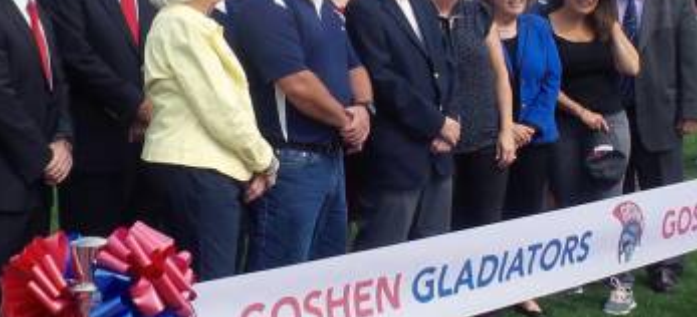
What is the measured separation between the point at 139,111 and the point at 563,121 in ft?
7.86

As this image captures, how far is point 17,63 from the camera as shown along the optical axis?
13.7 ft

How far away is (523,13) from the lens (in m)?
5.99

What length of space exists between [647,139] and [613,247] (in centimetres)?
181

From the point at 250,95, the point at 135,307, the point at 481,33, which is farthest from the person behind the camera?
the point at 481,33

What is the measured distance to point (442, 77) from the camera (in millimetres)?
5110

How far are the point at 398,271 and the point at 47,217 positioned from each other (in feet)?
4.65

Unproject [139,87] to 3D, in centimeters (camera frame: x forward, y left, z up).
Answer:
(472, 80, 27)

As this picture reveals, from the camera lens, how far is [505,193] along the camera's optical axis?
5.85 metres

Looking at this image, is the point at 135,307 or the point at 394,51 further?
the point at 394,51

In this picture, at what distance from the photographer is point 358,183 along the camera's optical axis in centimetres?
517

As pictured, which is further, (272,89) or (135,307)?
(272,89)

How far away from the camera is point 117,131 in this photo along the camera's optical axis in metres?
4.77

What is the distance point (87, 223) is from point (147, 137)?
2.22 feet

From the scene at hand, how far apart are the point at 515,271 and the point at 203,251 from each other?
3.54 feet

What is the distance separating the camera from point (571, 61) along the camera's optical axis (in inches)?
242

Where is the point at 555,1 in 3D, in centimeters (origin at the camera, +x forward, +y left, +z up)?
(647, -108, 83)

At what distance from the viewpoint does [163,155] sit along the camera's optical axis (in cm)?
420

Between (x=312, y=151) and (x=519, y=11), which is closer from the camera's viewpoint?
(x=312, y=151)

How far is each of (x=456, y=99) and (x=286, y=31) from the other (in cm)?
108

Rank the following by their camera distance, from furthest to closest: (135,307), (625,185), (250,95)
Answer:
1. (625,185)
2. (250,95)
3. (135,307)

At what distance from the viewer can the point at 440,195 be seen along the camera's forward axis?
17.3 feet

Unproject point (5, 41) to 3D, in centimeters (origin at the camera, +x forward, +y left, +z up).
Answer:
(414, 115, 39)
